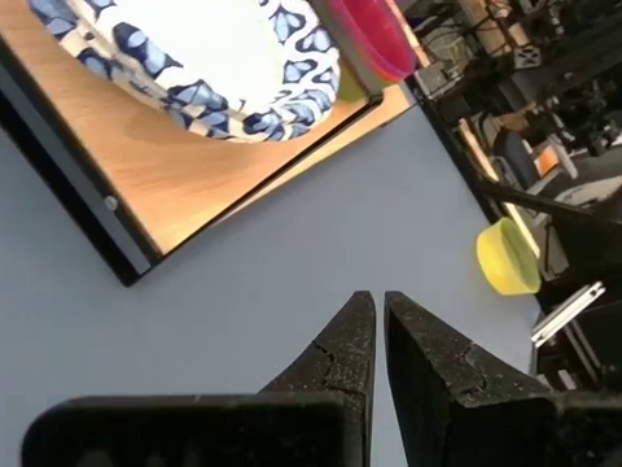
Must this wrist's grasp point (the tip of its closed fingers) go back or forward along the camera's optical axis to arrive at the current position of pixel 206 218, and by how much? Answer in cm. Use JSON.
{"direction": "forward", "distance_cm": 12.8}

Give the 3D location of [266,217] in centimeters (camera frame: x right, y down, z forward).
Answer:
(-3.5, -1.3, 33.9)

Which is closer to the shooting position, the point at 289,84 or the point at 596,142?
the point at 289,84

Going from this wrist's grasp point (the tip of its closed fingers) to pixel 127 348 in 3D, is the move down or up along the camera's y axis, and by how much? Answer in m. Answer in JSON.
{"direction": "down", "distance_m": 0.041}

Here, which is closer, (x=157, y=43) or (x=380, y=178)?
(x=157, y=43)

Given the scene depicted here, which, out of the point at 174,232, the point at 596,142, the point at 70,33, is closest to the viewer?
the point at 70,33

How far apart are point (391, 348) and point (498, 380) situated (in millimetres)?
32

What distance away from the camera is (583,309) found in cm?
70.3

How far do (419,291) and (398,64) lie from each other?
23.8cm

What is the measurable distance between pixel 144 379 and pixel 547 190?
8.067 feet

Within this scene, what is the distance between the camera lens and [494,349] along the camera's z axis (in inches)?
21.05

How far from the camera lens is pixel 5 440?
0.600ft

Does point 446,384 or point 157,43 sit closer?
point 446,384

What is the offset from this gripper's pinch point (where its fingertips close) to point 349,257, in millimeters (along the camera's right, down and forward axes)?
(19, 2, 286)

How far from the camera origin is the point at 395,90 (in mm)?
511

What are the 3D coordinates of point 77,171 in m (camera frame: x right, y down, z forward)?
(-0.117, -0.031, 0.218)

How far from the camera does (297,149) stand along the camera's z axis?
1.053 ft

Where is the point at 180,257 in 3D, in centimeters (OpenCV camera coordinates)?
(-8.2, 1.5, 27.2)

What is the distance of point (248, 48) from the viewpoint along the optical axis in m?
0.280

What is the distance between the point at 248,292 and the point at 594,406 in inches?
10.83

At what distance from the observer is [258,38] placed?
11.41 inches

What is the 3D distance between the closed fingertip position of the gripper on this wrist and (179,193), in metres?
0.156

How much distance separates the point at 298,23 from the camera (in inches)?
11.49

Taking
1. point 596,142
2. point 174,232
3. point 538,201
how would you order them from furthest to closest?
point 596,142 > point 538,201 > point 174,232

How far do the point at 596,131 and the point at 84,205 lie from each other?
203.8 cm

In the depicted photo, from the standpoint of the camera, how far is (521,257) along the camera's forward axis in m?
0.656

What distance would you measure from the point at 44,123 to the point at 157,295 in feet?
0.355
